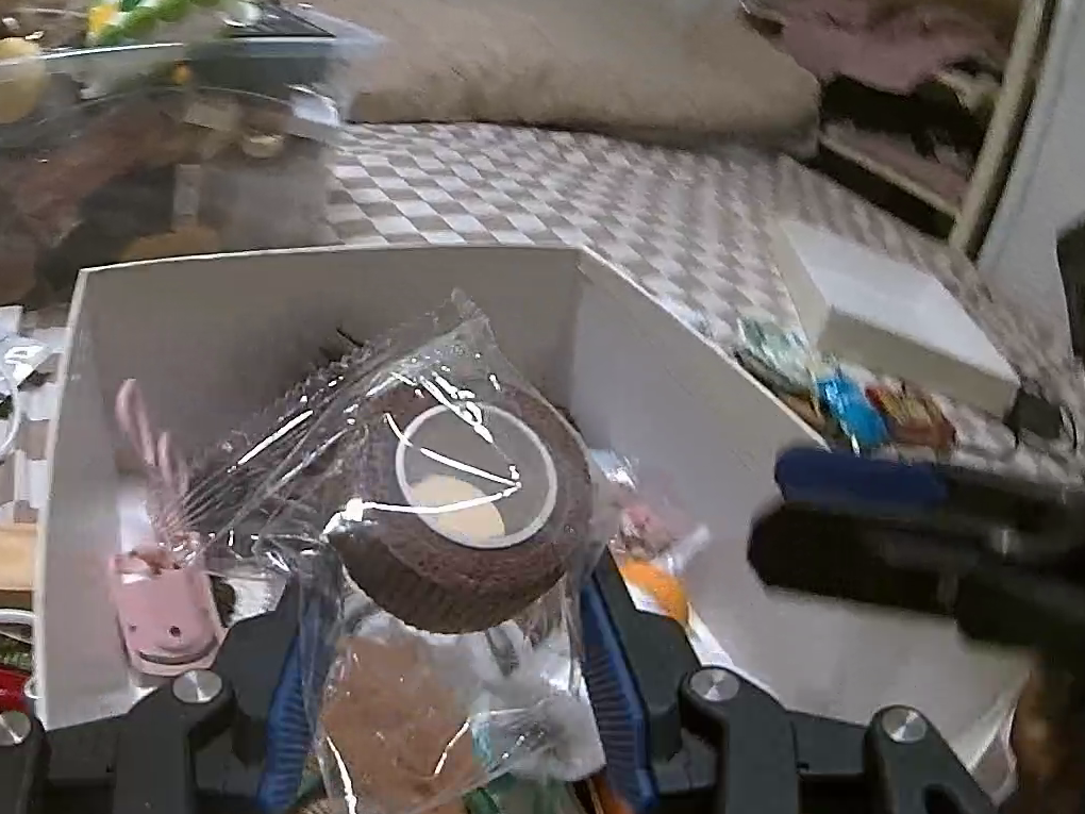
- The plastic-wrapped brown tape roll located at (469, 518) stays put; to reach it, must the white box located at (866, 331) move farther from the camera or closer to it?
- Closer
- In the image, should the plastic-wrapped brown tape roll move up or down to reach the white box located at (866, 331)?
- Up
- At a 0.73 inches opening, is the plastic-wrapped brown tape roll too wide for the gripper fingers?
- Yes
